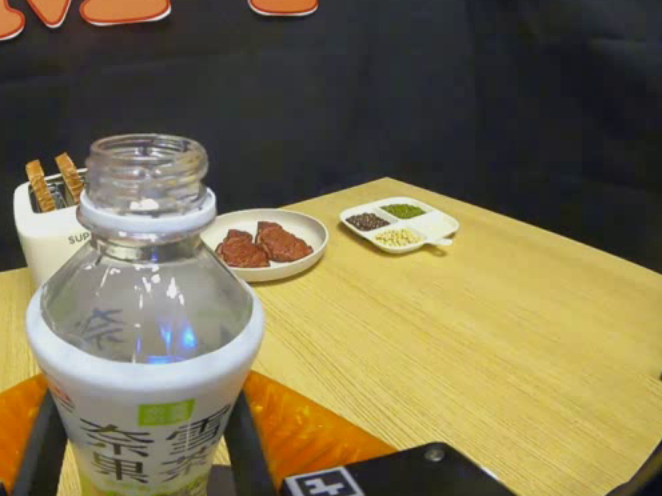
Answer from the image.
Of the small divided dish at pixel x=401, y=223 and the bottle at pixel x=144, y=358, the one with the larger depth is the small divided dish.
The z-distance from the camera to pixel x=106, y=311 is 8.6cm.
The distance from the camera to the counter at pixel x=481, y=358 comes out to 41.6cm.
The white holder at pixel x=47, y=231 appears at a camera distance of 31.1cm.
In camera coordinates, pixel x=350, y=416 has a depth of 35.1cm.
Looking through the camera, pixel x=350, y=58 is about 82.9cm away.
